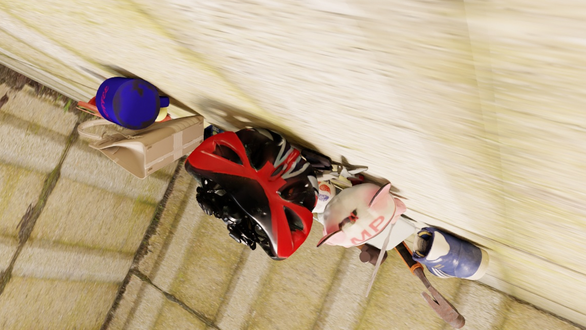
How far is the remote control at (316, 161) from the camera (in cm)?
73.6
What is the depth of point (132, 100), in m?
0.737
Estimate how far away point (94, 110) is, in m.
0.981
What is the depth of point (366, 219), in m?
0.921
